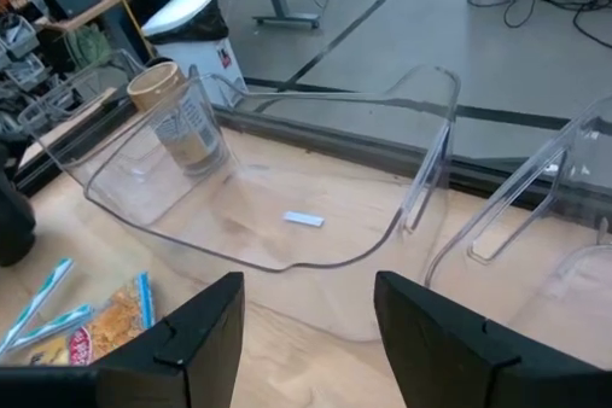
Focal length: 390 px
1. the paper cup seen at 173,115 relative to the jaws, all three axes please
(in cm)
left 10.9 cm; up 1.7 cm; forward 30.6 cm
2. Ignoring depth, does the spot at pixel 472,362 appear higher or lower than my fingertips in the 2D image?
lower
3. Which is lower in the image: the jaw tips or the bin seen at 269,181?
the jaw tips
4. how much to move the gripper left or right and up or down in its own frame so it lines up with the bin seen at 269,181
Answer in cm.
left 1.3 cm; down 4.9 cm
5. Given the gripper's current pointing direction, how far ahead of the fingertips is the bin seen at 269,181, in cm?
29.6 cm
